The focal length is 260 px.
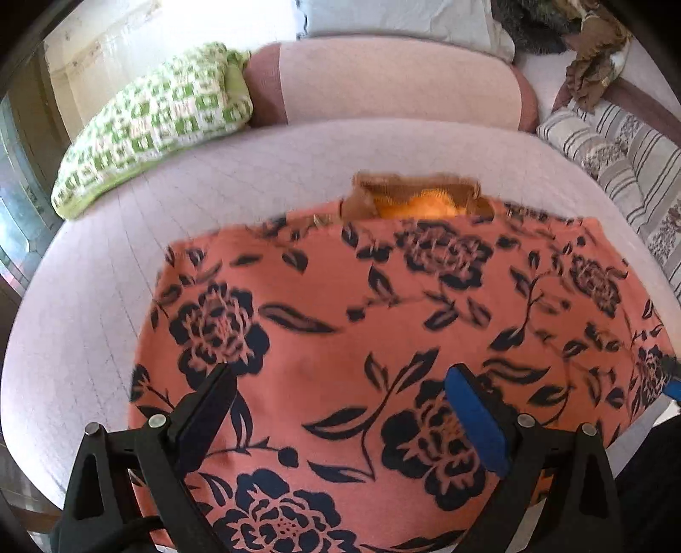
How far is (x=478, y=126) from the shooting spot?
0.451m

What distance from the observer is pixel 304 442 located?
10.8 cm

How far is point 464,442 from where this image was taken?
0.323 ft

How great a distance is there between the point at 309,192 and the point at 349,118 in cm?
34.0

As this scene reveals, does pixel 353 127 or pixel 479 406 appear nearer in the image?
pixel 479 406

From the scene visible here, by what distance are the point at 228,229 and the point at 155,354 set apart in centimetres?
10.8

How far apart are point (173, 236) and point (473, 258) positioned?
291 mm

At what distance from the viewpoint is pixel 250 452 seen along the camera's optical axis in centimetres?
10.7

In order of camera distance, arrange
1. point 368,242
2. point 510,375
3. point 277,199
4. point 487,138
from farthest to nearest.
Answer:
point 487,138, point 277,199, point 368,242, point 510,375

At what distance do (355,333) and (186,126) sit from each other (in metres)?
0.470

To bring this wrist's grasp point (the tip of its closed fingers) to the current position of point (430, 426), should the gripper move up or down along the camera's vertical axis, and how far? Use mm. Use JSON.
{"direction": "down", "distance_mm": 29}

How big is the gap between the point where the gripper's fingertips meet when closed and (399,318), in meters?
0.042

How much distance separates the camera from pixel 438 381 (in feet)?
0.397

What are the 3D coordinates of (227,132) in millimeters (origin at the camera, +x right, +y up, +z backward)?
(-212, 299, -394)

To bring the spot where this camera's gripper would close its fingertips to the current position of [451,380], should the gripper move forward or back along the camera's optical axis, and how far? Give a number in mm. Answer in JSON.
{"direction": "back", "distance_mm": 30}

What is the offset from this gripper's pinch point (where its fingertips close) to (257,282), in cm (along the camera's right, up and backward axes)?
(-5.2, 4.0, -3.0)

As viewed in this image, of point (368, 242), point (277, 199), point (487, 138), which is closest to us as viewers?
point (368, 242)

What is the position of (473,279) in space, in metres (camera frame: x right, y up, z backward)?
(0.091, 0.008, -0.162)

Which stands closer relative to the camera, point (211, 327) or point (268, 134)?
point (211, 327)

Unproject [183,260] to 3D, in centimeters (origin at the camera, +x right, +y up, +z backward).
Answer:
(-12.7, 2.5, -18.4)

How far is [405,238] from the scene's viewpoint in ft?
0.623

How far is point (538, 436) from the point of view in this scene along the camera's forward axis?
5.3cm

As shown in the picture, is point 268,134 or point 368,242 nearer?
point 368,242

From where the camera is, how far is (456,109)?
45.8cm

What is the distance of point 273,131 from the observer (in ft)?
1.397

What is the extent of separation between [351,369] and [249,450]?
68mm

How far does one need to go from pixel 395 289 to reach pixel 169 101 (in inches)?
19.88
